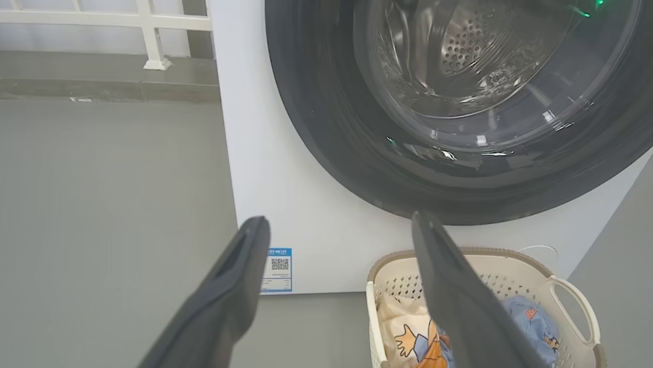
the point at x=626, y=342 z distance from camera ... 57.1 cm.
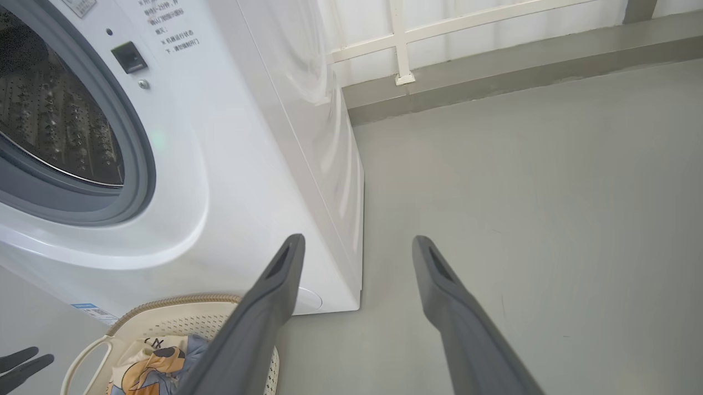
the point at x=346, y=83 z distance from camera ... 103.8 cm.
